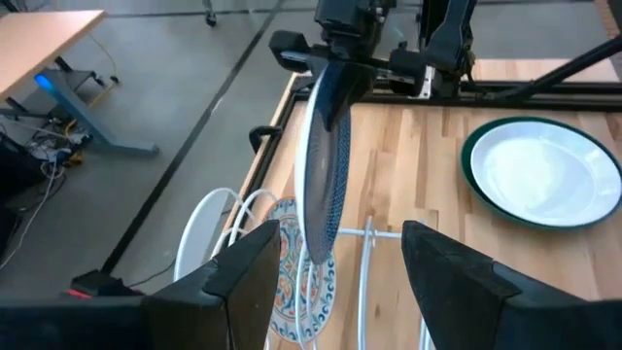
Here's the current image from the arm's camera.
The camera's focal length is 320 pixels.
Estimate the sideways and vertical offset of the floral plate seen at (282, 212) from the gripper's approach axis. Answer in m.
left by 0.056; down by 0.142
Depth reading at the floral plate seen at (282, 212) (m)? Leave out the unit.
0.443
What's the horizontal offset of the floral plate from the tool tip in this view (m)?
left by 0.056
